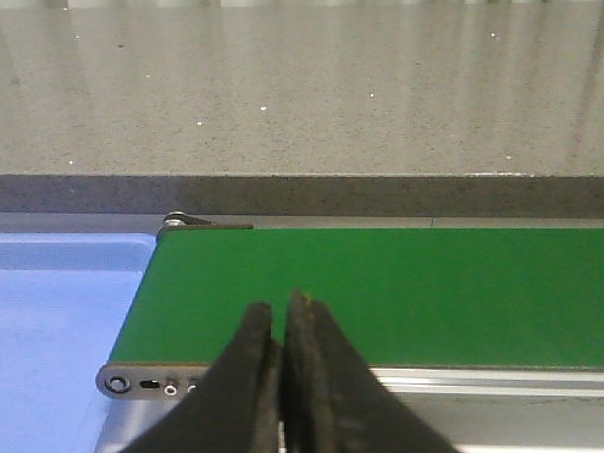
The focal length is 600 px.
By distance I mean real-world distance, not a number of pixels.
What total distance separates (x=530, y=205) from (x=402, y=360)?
23.1cm

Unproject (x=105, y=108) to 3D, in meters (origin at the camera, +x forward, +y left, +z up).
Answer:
(0.660, 0.218, 0.132)

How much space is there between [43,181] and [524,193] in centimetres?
42.0

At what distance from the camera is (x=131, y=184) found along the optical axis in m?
0.53

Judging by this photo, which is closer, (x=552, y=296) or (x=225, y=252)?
(x=552, y=296)

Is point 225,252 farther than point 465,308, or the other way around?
point 225,252

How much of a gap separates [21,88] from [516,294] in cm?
61.4

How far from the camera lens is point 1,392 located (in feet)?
1.43

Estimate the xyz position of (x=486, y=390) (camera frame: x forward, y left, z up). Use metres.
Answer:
(0.367, -0.110, -0.098)

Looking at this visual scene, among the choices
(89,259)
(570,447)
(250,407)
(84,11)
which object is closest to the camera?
(250,407)

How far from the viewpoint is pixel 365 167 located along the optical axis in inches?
20.66

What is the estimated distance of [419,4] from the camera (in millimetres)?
1073

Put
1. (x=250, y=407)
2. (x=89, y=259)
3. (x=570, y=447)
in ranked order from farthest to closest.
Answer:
1. (x=89, y=259)
2. (x=570, y=447)
3. (x=250, y=407)

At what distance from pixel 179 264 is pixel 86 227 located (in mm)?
156

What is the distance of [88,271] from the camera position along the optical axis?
1.834ft

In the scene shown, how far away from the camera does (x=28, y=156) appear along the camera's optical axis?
55.4cm

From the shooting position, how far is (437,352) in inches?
14.57

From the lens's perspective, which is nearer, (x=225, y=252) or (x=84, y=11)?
(x=225, y=252)

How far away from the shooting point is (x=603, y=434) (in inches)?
15.87

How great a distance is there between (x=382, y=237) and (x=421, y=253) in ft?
0.11

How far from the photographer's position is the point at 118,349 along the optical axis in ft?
1.24

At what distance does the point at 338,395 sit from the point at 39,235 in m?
0.54

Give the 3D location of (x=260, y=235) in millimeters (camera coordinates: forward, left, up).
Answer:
(479, 33, -7)
